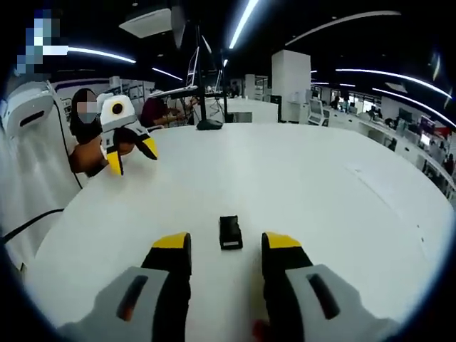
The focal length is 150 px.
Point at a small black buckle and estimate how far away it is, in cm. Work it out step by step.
Position in the image: (229, 232)
Edge pixels: (219, 232), (241, 232)
Apparent span = 241 - 219 = 22 px
Actual span: about 2.1 cm
Depth = focal length * actual span / apparent span = 150 * 2.1 / 22 = 14.3 cm
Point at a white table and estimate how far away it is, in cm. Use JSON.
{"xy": [328, 185], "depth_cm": 20.9}
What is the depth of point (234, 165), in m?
0.281
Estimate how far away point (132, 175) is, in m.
0.258
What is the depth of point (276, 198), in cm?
19.3
